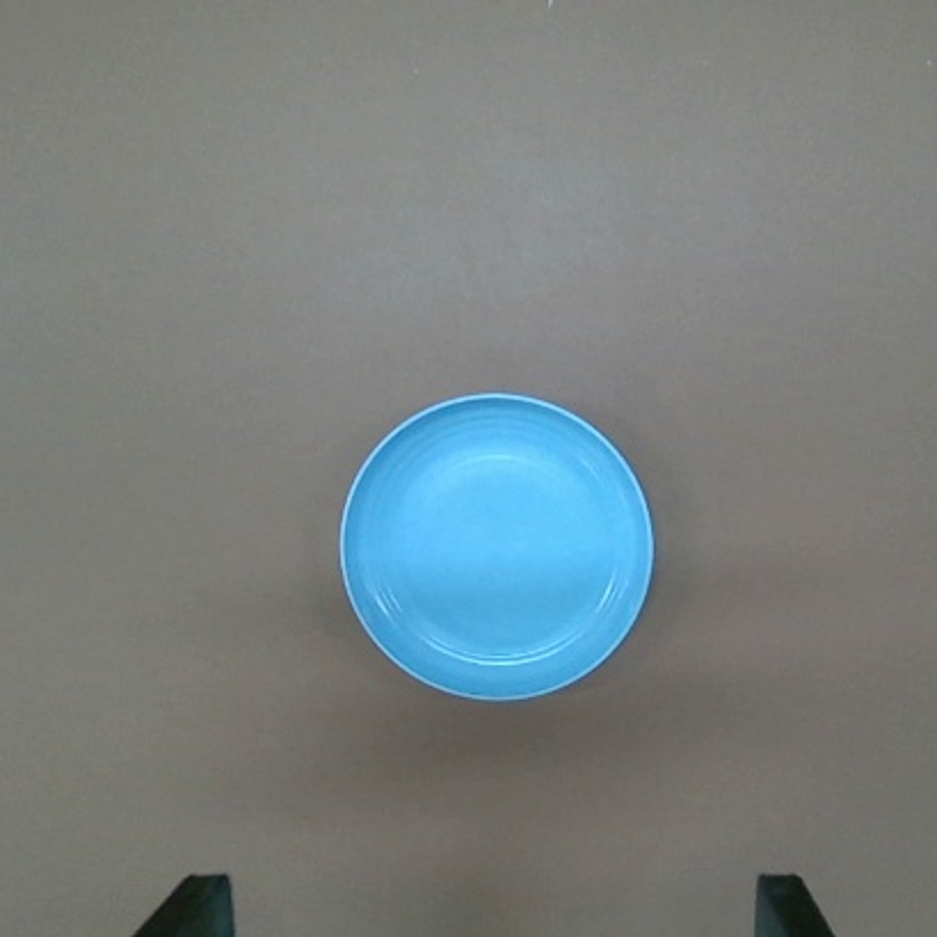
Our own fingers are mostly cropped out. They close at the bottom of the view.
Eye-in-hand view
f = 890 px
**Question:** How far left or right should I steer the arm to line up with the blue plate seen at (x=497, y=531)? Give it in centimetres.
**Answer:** left: 2.7 centimetres

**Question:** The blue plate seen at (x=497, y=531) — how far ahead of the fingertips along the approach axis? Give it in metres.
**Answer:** about 0.418 metres

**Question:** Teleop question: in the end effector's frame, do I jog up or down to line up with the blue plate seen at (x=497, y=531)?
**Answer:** up

